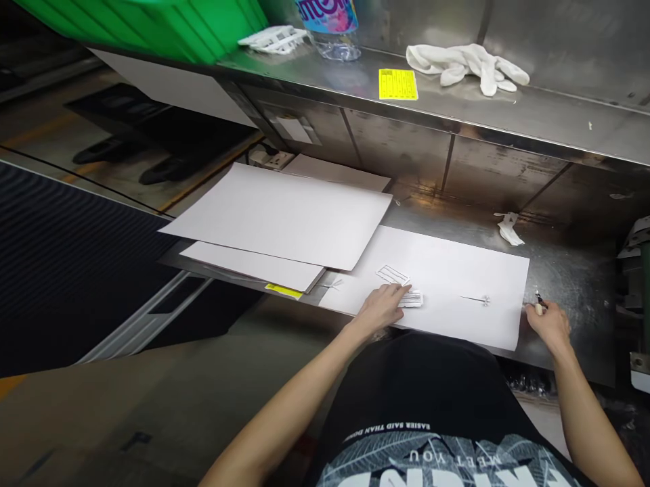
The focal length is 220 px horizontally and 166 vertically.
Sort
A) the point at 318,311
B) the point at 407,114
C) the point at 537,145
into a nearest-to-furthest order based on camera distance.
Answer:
1. the point at 537,145
2. the point at 407,114
3. the point at 318,311

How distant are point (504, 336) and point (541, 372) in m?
0.247

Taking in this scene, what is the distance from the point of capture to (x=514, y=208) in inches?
19.25

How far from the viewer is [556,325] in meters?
0.271

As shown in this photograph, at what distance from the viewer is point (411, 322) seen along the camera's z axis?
1.581 ft

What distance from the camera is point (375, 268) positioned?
581mm

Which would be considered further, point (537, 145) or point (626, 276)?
point (626, 276)

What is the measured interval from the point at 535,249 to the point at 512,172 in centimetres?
30.8

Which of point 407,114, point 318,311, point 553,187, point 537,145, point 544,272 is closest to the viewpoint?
point 537,145

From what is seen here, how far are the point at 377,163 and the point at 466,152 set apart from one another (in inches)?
11.19

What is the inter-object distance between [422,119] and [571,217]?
0.574 m

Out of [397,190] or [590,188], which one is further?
[397,190]

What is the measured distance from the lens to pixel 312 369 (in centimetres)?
37.9

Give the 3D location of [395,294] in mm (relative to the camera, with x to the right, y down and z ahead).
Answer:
(137, 148, 456)

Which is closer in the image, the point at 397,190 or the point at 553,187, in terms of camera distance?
the point at 553,187

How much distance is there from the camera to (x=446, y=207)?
0.584m

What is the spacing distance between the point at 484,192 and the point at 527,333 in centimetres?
51.6

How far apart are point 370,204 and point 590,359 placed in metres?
0.770

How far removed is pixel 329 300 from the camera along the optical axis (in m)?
0.590

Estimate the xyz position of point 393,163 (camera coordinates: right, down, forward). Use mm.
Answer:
(173, -301, 594)

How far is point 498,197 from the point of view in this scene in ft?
1.586

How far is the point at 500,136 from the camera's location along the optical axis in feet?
0.709

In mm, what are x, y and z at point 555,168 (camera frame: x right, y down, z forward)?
(450, -219, 298)
